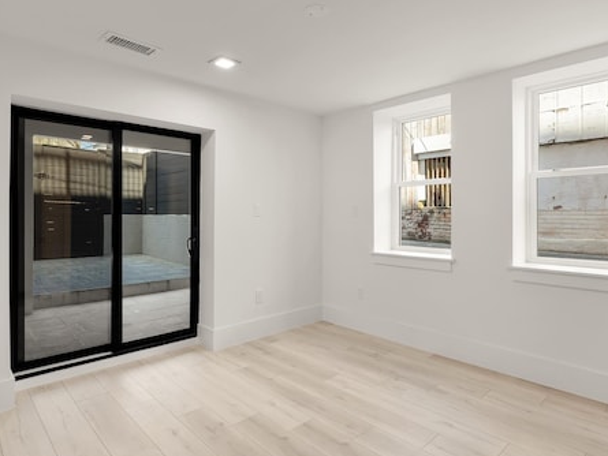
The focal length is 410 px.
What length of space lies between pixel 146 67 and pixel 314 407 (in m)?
2.85

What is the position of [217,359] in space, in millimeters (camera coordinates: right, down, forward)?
(-748, 1151, 3598)

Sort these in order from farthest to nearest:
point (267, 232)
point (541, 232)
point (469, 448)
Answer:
point (267, 232) > point (541, 232) > point (469, 448)

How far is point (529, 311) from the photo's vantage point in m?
3.09

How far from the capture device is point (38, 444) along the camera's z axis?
2.31 metres

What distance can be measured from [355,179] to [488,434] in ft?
9.03

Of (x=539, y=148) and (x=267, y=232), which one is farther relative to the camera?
(x=267, y=232)

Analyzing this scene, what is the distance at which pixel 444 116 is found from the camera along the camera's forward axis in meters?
4.03

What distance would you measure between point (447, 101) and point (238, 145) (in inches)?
80.9

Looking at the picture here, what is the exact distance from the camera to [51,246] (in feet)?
10.5

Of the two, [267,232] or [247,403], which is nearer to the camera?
[247,403]

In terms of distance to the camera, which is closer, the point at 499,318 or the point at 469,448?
the point at 469,448

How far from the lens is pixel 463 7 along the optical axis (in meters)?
2.25

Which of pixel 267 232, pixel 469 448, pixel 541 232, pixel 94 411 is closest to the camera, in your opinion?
pixel 469 448

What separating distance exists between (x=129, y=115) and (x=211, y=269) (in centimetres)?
151

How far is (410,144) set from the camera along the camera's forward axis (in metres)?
4.33

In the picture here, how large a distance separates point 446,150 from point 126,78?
9.62ft

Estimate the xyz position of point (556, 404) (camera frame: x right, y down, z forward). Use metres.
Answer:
(1.70, 1.18, 2.70)

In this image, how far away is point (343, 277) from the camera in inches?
180

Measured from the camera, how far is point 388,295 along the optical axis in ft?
13.4

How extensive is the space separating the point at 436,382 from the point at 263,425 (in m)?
1.37

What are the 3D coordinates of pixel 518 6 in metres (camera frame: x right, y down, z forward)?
(1.20, -1.24, 2.22)

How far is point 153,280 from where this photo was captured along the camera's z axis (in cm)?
388
